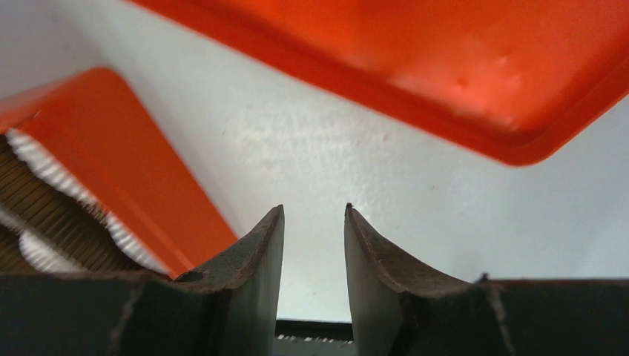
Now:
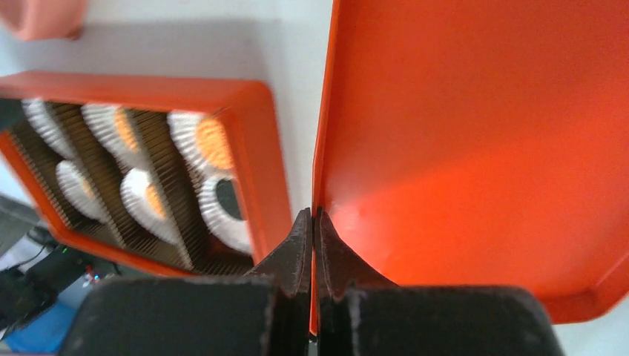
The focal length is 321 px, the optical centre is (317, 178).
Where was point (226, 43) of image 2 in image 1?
[31, 28]
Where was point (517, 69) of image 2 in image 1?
out of view
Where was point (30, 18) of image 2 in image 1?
out of view
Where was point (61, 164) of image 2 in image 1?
out of view
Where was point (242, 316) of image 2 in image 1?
on the gripper
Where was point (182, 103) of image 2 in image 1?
out of view
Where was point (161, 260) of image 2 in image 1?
hidden
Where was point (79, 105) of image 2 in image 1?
out of view
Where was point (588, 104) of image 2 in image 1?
out of view
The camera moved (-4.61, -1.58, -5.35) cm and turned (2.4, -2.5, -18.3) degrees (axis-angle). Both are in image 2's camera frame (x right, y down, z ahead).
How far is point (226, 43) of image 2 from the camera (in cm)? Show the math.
Same point in image 1: (31, 28)
Lens distortion: small
With the camera's turn undone = (31, 28) rotated by (-2.4, 2.5, 18.3) degrees = (116, -26)
Parallax in x = 116 - 226 = -110 px
Pixels from centre = 116 - 317 = -201 px
Depth = (focal length * move right - pixels from centre * move ahead) / parallax = (321 * (-4.61) - (-201) * (-5.35)) / (-110) = (-1479.81 - 1075.35) / (-110) = -2555.16 / (-110) = 23.2 cm
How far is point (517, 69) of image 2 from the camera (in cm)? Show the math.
Same point in image 1: out of view, so can't triangulate
Depth by eye ~ 13.6 cm
